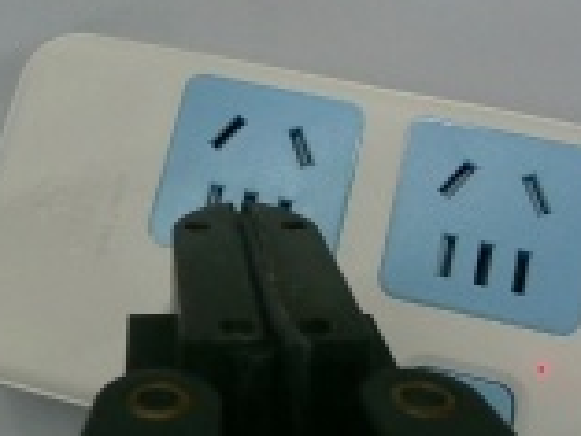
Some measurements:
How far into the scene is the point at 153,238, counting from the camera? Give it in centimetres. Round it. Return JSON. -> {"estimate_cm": 15}
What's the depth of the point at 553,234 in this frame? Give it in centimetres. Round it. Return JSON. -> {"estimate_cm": 15}
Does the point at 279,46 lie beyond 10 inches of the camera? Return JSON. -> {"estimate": false}
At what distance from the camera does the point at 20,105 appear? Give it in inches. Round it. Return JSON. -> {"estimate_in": 6}
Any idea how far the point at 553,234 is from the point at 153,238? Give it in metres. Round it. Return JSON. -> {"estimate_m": 0.07}
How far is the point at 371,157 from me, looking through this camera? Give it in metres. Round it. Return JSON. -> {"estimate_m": 0.15}
